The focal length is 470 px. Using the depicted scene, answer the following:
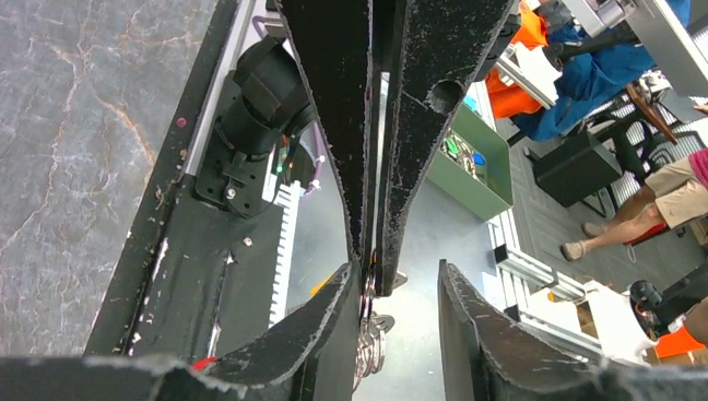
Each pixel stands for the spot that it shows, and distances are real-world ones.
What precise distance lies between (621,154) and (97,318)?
3.672 metres

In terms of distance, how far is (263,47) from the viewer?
1.456 ft

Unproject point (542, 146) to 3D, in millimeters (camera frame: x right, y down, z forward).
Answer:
(1363, -388, 3290)

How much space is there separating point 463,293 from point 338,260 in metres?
0.463

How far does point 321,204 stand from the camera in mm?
593

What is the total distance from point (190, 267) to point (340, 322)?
0.382 m

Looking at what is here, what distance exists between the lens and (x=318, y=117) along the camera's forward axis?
0.394 feet

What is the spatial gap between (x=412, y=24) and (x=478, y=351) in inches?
2.48

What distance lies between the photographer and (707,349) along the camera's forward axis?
2.874 feet

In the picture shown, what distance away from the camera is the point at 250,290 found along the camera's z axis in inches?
18.52

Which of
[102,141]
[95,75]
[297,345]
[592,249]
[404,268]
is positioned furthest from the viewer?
[592,249]

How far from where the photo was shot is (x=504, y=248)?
771 millimetres

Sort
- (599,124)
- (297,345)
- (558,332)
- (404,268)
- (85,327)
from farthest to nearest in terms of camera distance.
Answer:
(599,124), (558,332), (404,268), (85,327), (297,345)

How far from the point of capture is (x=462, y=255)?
724mm

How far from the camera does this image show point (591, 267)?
112.92 inches

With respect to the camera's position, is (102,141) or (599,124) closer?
(102,141)

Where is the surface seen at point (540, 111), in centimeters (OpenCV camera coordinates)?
(60.2, -28.6, 147.1)

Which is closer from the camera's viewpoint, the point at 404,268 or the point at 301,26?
the point at 301,26

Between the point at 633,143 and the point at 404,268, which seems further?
the point at 633,143

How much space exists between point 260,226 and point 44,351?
0.217 m

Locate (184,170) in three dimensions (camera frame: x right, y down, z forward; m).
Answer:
(-0.170, -0.030, 0.497)

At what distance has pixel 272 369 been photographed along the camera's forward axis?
2.75 inches

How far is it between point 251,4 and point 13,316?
0.499m
